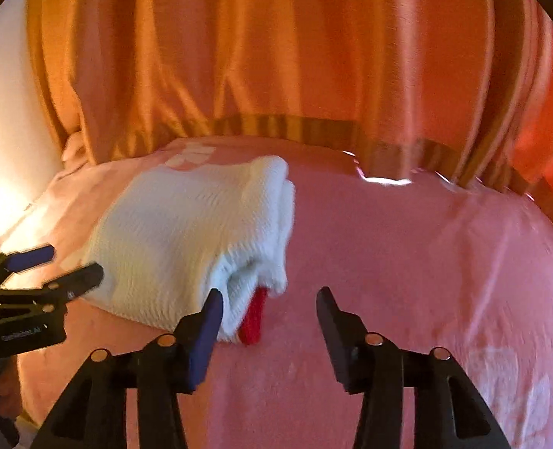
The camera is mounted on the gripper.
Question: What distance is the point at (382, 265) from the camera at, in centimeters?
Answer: Around 26.0 centimeters.

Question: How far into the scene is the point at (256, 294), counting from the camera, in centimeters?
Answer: I'd estimate 21.6 centimeters.

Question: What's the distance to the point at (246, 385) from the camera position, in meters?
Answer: I'd estimate 0.170 meters.

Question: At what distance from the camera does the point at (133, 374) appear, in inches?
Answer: It's 2.3 inches away.

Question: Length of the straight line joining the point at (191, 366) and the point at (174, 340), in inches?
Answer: Roughly 0.5 inches in a straight line.

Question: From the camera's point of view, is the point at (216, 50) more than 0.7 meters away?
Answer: No

